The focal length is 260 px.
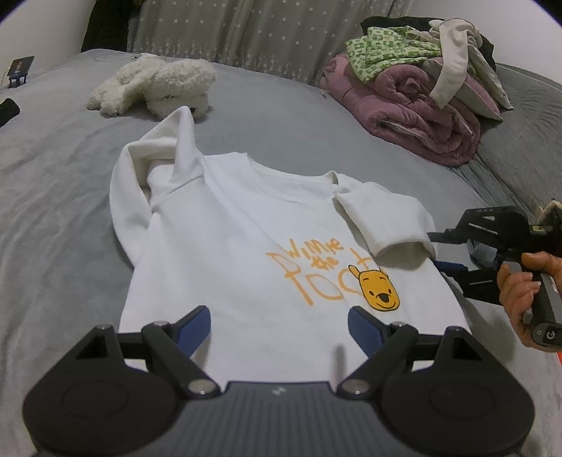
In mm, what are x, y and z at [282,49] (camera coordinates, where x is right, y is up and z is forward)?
(23, 1662, 1752)

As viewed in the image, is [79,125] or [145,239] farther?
[79,125]

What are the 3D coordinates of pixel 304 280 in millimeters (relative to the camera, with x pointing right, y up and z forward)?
(20, -26, 209)

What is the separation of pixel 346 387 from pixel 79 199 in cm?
28.1

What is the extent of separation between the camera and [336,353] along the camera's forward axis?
17.3cm

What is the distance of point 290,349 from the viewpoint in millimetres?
167

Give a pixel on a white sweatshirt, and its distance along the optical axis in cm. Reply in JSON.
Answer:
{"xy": [224, 253], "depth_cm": 19.8}

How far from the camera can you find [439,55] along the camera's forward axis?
58.9 cm

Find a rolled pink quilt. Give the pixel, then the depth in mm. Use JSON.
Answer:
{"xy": [415, 105], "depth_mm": 711}

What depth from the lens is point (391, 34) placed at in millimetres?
761

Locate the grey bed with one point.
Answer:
(52, 196)

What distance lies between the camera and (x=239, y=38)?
1.62 m

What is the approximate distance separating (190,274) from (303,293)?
3.31 inches

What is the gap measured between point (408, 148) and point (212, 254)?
0.84 m

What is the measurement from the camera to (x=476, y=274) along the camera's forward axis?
0.844 ft

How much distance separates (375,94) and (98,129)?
0.84 m

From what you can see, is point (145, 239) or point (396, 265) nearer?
point (145, 239)

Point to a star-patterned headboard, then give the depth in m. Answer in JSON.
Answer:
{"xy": [245, 31], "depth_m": 1.597}

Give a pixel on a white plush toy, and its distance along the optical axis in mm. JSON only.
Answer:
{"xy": [154, 84], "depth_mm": 343}

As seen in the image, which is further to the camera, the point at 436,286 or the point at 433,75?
the point at 433,75

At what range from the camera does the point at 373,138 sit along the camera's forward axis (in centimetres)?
72.1

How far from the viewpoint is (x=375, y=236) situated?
0.27 metres
